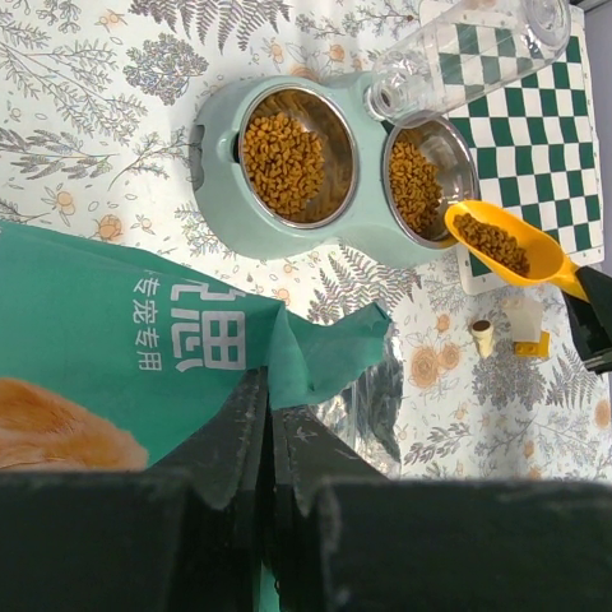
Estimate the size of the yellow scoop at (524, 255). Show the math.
Real span ≈ 15.3 cm
Endpoints: (448, 210), (585, 292)
Span in pixels = √((585 - 448)² + (292 - 210)²) = 160 px
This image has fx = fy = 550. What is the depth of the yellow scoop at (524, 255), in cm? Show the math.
Depth = focal length × real span / span in pixels = 550 × 15.3 / 160 = 52.6 cm
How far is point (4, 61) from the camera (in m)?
0.388
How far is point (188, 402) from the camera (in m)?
0.177
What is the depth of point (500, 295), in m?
0.666
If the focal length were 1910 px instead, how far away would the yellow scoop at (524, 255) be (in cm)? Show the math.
Depth = focal length × real span / span in pixels = 1910 × 15.3 / 160 = 182.6 cm
